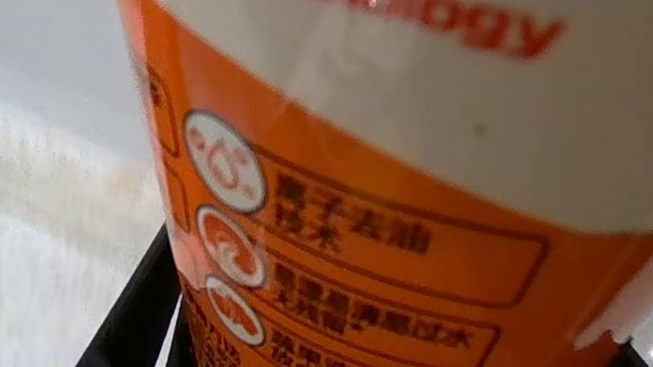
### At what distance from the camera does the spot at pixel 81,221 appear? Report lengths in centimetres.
~27.0 centimetres

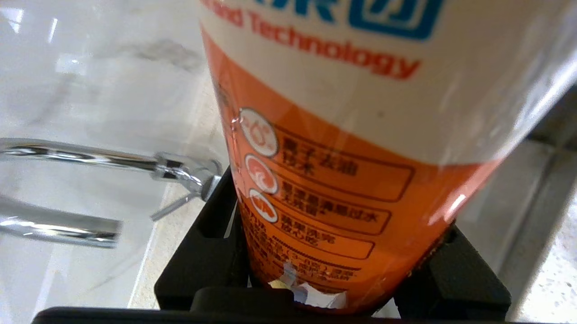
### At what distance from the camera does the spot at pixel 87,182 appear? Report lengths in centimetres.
~43.4 centimetres

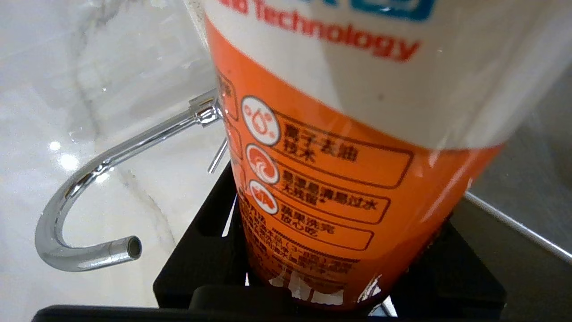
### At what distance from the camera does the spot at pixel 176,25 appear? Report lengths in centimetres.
~41.3 centimetres

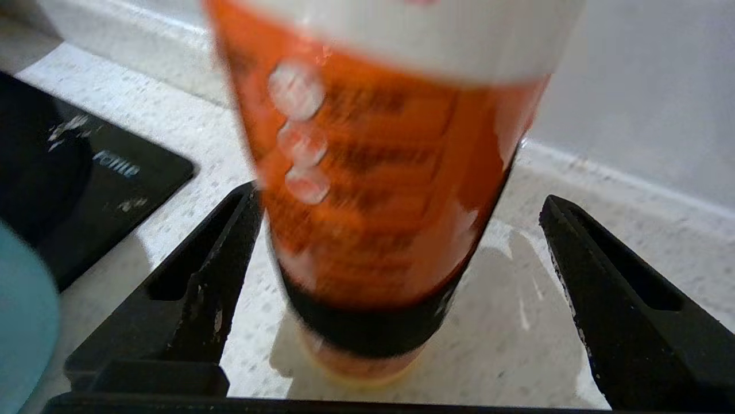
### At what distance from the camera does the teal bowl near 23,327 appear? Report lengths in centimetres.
~13.9 centimetres

